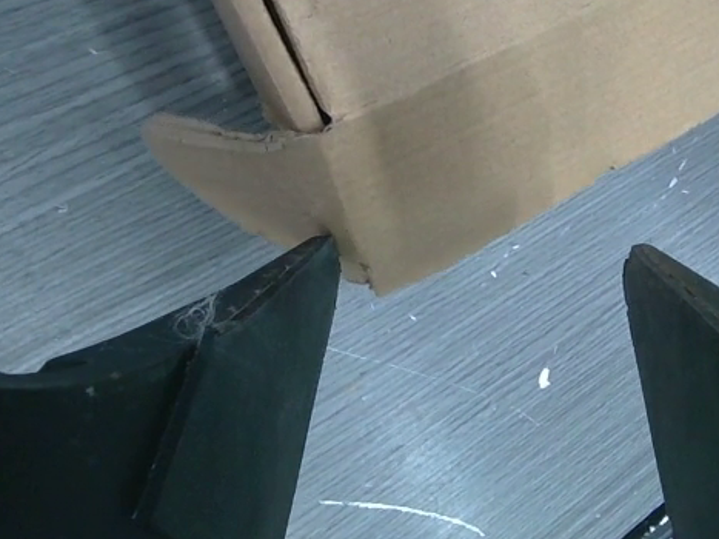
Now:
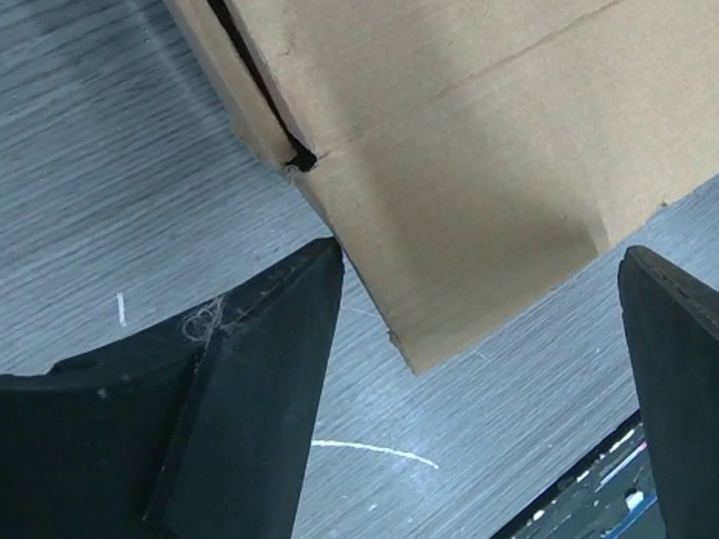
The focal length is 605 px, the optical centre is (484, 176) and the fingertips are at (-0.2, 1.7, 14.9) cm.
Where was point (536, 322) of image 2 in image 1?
[587, 385]
